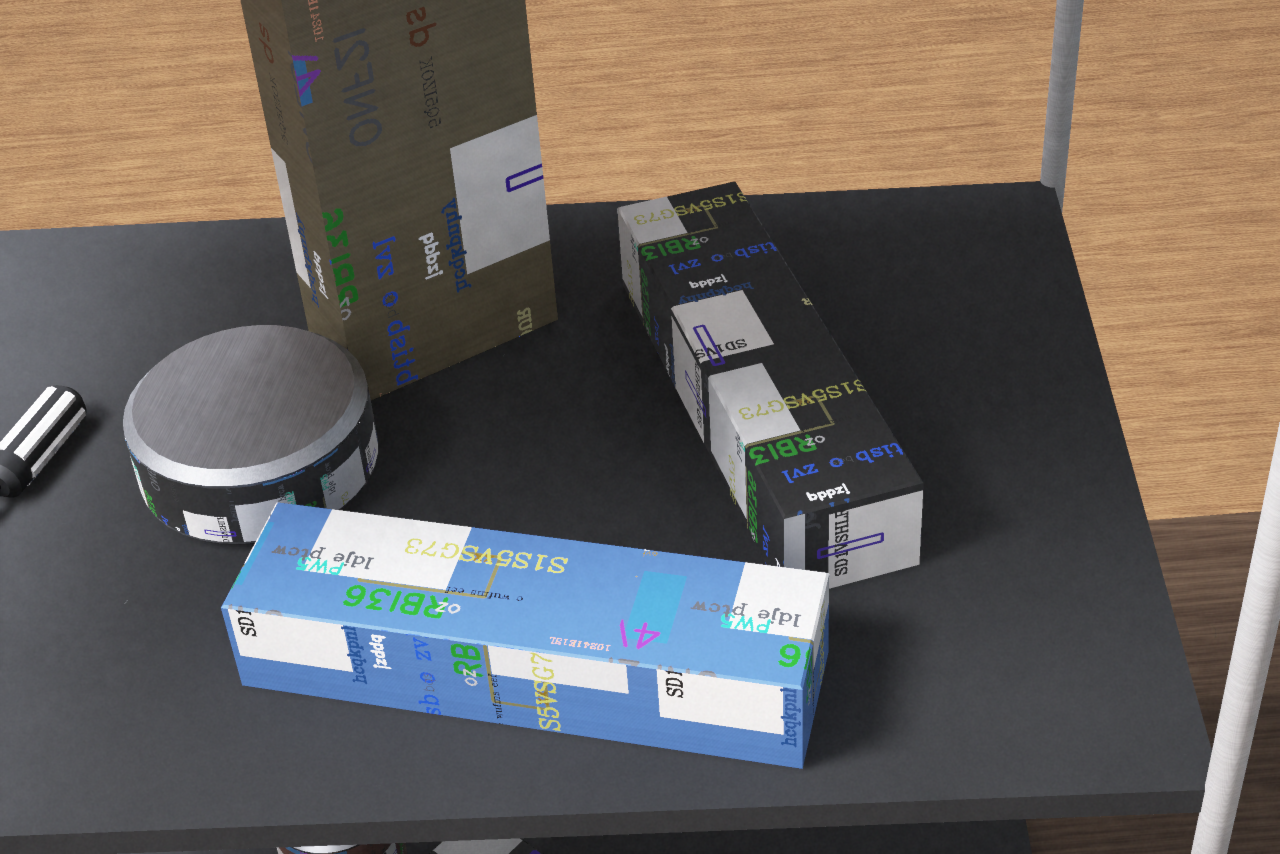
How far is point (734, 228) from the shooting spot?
75.5 cm

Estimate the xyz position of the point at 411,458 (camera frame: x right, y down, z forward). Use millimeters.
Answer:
(-82, 11, 726)

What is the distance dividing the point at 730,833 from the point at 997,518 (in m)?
0.353

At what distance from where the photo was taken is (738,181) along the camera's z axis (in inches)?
118.45

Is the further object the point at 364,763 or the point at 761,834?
the point at 761,834

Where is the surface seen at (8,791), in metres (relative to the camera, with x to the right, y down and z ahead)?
(-0.193, 0.112, 0.622)

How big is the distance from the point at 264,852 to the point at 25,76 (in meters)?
2.614

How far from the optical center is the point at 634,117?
3154 millimetres

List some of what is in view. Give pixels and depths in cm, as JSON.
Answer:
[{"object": "can", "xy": [250, 430], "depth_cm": 68.9}]

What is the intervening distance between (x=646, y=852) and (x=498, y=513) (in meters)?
0.335

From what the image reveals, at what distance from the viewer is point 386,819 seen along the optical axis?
606 millimetres

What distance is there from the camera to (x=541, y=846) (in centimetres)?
98.9

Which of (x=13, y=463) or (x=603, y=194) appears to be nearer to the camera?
(x=13, y=463)

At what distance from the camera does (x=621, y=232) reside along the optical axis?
2.539ft

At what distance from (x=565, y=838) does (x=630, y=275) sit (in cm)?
33.8

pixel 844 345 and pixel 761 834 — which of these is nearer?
pixel 844 345

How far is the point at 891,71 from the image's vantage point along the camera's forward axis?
3.214 m

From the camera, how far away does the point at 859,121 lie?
3.112 meters
